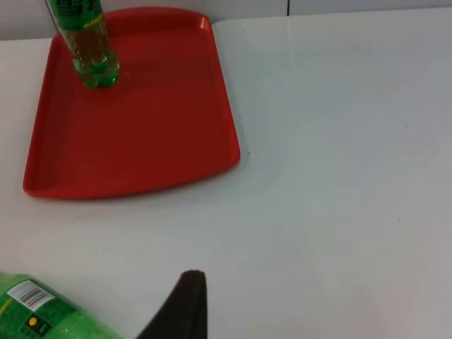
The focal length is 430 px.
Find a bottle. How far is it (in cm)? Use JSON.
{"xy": [79, 18], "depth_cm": 53.6}
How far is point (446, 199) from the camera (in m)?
0.464
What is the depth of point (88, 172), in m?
0.522
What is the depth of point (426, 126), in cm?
53.6
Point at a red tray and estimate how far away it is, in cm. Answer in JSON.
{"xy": [157, 131], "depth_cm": 56.1}
